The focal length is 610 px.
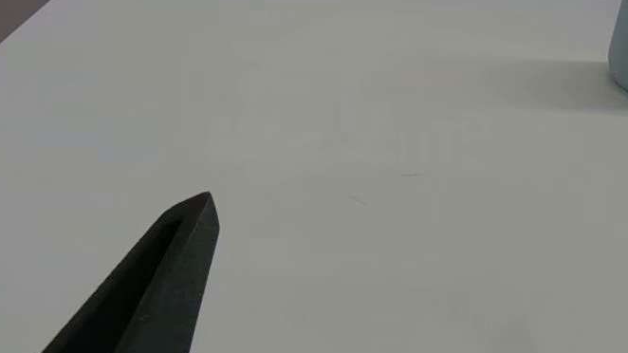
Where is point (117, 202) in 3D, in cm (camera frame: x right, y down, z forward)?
(-9.2, 1.3, 31.0)

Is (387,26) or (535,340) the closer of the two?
(535,340)

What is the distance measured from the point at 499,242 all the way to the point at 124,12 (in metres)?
0.36

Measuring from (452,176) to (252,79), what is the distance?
158 millimetres

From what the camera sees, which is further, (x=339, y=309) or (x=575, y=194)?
(x=575, y=194)

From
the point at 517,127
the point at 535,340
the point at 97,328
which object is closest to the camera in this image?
the point at 97,328

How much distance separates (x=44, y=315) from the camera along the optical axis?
252mm

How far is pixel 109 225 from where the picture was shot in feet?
0.97

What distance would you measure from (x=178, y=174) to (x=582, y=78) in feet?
0.89

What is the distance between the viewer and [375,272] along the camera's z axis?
260 millimetres

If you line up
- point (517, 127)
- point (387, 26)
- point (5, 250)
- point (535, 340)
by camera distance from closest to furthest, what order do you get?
point (535, 340), point (5, 250), point (517, 127), point (387, 26)

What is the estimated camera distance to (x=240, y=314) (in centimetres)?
24.5

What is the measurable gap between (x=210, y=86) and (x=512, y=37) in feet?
0.76

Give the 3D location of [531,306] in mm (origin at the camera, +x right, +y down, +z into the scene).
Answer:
(90, 54, 239)

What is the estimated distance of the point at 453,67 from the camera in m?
0.42

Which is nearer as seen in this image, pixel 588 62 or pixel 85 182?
pixel 85 182

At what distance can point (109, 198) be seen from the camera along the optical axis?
313mm

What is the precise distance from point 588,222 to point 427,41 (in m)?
0.22

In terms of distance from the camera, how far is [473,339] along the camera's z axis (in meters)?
0.23

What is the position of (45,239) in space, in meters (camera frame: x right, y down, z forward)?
(-0.117, 0.029, 0.290)

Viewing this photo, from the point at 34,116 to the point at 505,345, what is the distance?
29.5 cm

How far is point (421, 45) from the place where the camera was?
0.45 meters

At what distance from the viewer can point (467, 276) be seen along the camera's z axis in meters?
0.26
